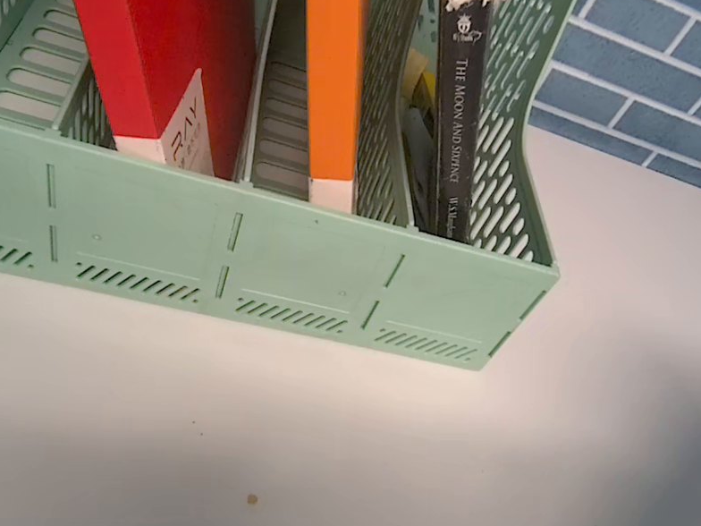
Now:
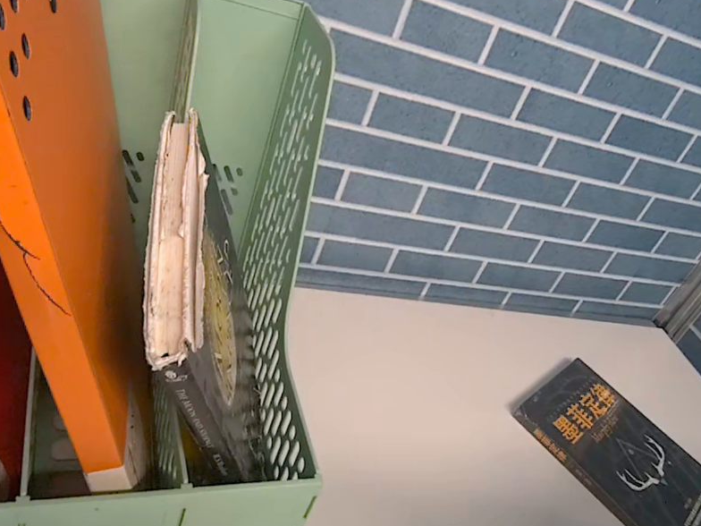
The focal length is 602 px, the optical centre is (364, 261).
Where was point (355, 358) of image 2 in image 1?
[567, 201]
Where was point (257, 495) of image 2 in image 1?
[484, 265]
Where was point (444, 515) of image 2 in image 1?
[659, 384]
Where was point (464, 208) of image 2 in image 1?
out of view
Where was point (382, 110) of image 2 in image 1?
out of view
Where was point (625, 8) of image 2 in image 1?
out of view
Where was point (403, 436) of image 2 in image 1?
[616, 291]
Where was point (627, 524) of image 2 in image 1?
out of view
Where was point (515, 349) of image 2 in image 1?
out of view
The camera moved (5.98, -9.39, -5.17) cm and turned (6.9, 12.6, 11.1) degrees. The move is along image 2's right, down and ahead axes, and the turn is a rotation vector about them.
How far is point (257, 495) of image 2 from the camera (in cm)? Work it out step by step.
Same point in image 1: (484, 265)
Lens distortion: small, but non-square pixels can throw off triangulation
Depth by eye ≈ 34.8 cm
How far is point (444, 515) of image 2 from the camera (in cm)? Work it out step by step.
Same point in image 1: (659, 384)
Lens distortion: small, but non-square pixels can throw off triangulation
Depth by eye ≈ 48.6 cm
